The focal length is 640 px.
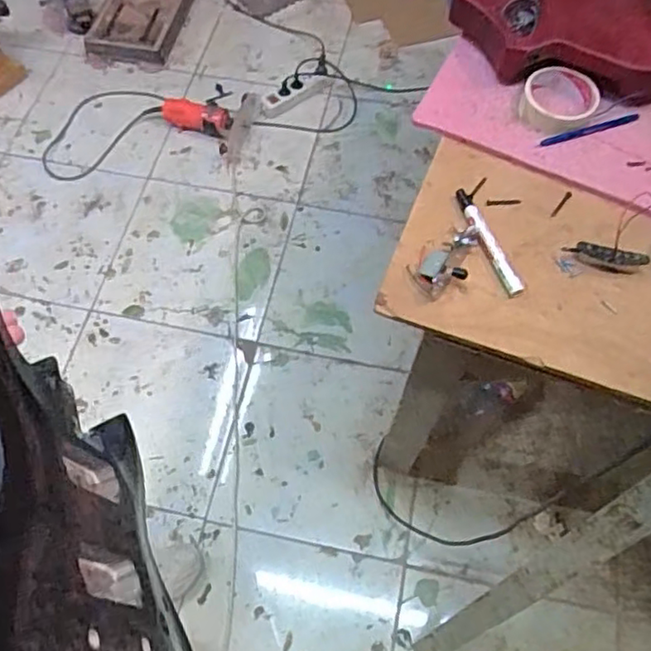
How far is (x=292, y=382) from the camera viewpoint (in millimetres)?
1386

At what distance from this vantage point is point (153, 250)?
152.7 cm

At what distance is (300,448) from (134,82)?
3.717 feet

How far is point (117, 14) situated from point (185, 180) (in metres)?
0.586

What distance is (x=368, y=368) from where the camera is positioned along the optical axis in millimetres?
1389

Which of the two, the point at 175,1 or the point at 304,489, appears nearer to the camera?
the point at 304,489

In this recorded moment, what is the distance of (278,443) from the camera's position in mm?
1321

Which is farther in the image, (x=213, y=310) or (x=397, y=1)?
(x=397, y=1)

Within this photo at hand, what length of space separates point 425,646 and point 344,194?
1024mm

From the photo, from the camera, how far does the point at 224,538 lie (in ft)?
4.059

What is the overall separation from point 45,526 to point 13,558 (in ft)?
0.130

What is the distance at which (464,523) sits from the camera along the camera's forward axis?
49.05 inches

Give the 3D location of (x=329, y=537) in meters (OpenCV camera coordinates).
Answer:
(0.007, 0.414, 1.240)

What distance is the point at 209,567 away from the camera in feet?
3.973

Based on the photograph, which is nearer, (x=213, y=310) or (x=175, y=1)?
(x=213, y=310)

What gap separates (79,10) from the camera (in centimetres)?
182.9

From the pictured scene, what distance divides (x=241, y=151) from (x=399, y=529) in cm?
101.1

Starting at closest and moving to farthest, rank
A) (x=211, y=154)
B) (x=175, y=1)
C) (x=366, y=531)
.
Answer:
1. (x=366, y=531)
2. (x=211, y=154)
3. (x=175, y=1)

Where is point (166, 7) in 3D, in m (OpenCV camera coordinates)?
(-0.460, -0.918, 1.834)

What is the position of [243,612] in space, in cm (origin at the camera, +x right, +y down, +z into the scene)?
(-15.2, 53.1, 117.8)

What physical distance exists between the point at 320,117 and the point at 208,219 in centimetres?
42.4

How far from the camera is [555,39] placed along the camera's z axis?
2.445 ft

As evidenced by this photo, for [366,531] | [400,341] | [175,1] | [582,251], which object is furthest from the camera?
[175,1]
